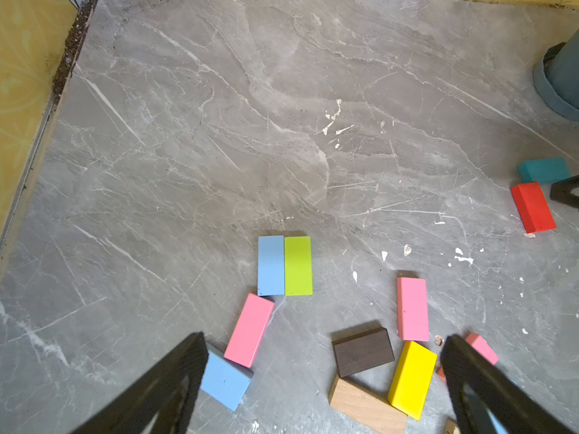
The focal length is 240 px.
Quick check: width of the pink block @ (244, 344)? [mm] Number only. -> 29
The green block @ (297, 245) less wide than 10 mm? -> No
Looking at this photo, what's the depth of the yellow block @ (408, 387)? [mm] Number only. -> 244
